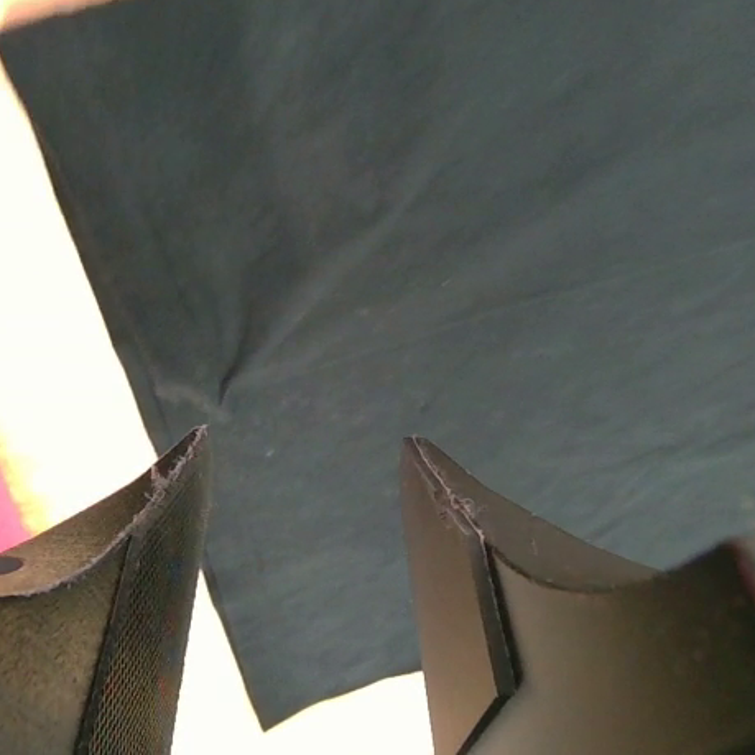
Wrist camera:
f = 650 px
Input: Looking at the image, is the black cloth at (x=487, y=214) situated on the gripper's left or right?
Output: Pretty sure it's right.
Input: How much more must the gripper move forward for its fingers to be level with the black cloth at (x=487, y=214)?
Output: I'd say 9.7 centimeters.
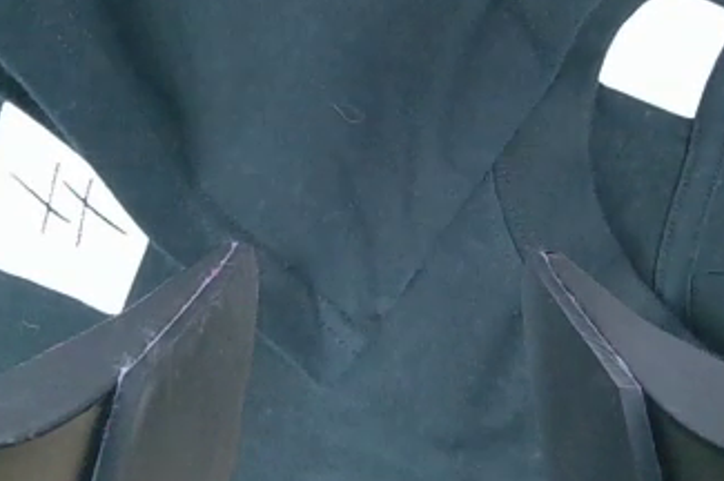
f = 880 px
Input: Looking at the image, is the white tag at (x=52, y=212) situated on the gripper's left or right?
Output: Pretty sure it's left.
Input: How much more must the gripper move forward for its fingers to be level with the white tag at (x=52, y=212)?
Output: I'd say 6.3 centimeters.
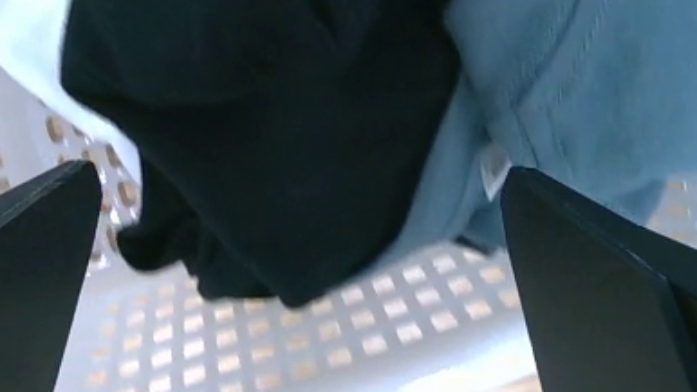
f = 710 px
Input: Looking at the image, is the blue-grey garment at (x=667, y=60) situated on the gripper's left or right?
Output: Pretty sure it's right.
Input: How much more must the gripper move forward for its fingers to be level with the blue-grey garment at (x=667, y=60)?
Output: I'd say 3.3 centimeters.
